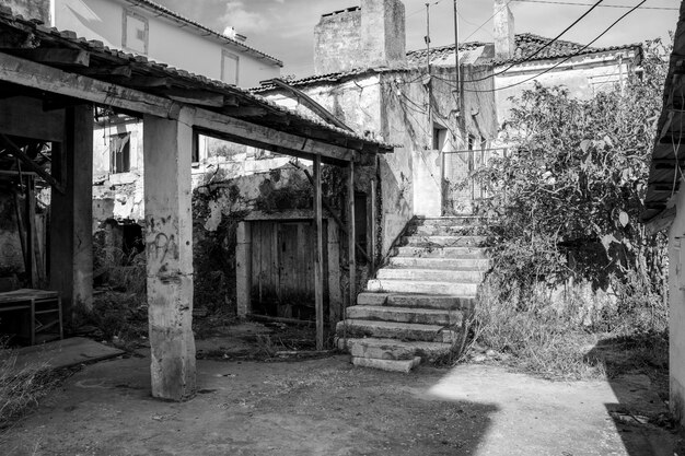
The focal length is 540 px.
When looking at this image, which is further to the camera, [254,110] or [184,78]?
[254,110]

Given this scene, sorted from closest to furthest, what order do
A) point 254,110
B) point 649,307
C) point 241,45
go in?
point 254,110
point 649,307
point 241,45

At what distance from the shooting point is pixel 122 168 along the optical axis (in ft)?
47.6

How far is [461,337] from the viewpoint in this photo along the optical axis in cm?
770

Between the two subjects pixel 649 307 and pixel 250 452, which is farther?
pixel 649 307

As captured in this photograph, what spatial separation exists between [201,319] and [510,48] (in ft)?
43.3

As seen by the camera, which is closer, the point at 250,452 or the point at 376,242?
the point at 250,452

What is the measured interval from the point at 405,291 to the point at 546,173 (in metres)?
3.08

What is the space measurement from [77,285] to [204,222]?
3.21m

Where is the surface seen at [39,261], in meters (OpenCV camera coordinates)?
(-7.33, 0.82, 13.15)

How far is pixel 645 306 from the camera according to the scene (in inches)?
330

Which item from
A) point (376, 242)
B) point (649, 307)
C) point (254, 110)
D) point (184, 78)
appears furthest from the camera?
point (376, 242)

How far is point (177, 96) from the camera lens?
563cm

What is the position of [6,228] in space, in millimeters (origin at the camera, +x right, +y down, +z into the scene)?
(-9237, 0, 14898)

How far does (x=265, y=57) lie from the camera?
77.4 feet

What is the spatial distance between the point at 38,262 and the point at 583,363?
1209 centimetres

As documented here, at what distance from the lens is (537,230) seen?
909 centimetres

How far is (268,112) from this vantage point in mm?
6555

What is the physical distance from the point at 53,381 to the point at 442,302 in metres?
5.34

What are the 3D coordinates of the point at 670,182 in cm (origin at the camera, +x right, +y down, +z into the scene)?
(281, -39, 466)

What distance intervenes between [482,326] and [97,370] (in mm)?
5360

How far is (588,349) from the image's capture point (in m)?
7.79

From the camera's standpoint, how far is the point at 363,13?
36.4 feet
